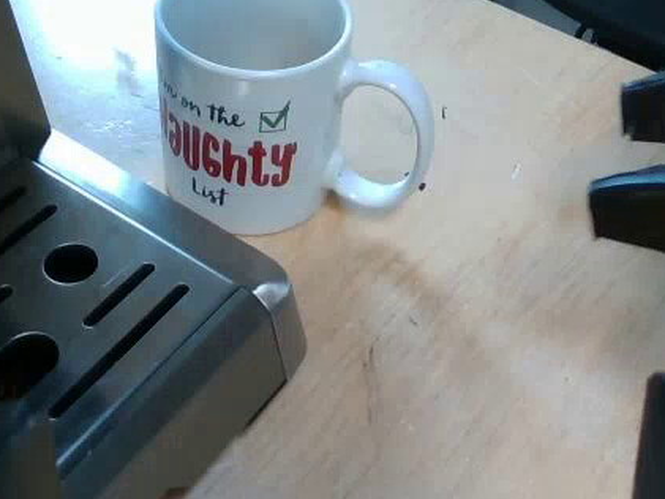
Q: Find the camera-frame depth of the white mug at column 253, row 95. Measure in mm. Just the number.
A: 368
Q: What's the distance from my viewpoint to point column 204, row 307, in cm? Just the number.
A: 33.3
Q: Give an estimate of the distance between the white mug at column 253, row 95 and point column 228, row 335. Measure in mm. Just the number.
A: 97
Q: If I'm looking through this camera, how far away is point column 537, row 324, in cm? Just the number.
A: 41.8
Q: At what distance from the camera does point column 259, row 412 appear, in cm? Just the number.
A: 37.5
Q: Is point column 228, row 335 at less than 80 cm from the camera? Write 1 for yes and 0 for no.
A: 1
